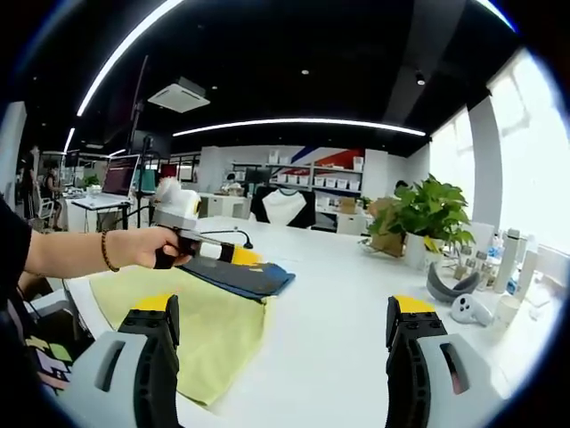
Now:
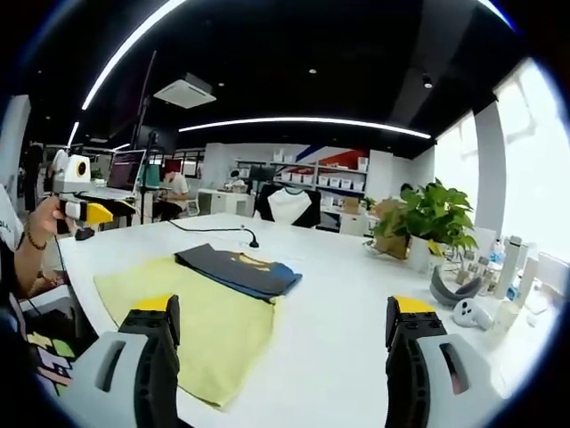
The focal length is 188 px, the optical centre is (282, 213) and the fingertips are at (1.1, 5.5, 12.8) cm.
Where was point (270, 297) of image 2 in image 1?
[261, 297]
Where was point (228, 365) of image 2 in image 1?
[218, 364]
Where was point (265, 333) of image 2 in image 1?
[257, 333]
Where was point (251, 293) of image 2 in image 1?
[243, 294]
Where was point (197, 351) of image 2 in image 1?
[187, 351]
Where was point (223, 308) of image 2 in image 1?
[214, 309]
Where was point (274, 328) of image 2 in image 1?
[265, 328]
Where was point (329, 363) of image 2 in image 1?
[321, 363]
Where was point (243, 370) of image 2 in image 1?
[233, 369]
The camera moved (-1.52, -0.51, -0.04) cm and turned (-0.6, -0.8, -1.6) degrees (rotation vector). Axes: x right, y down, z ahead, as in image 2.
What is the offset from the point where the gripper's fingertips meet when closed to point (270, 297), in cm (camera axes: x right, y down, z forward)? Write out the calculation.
Same point in image 1: (261, 297)
Lens distortion: small
Without the rotation = (261, 297) rotated by (0.6, 0.8, 1.6) degrees = (261, 294)
Shift in x = 261 - 270 = -9 px, too small to triangulate
Depth by eye ~ 35.3 cm
Right of the camera ~ -2.4 cm
Down from the camera ~ 16.9 cm
Offset = (right, down, depth) - fingertips = (-2.4, 16.9, 35.3) - (1.1, 5.5, 12.8) = (-3.5, 11.4, 22.5) cm
Between the fingers? no
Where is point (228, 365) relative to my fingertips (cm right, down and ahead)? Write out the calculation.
Same point in image 1: (218, 364)
Lens distortion: too large to triangulate
Depth by eye ~ 17.4 cm
Right of the camera ~ -6.9 cm
Down from the camera ~ 19.3 cm
Offset = (right, down, depth) - fingertips = (-6.9, 19.3, 17.4) - (1.1, 5.5, 12.8) = (-8.0, 13.8, 4.6) cm
Between the fingers? no
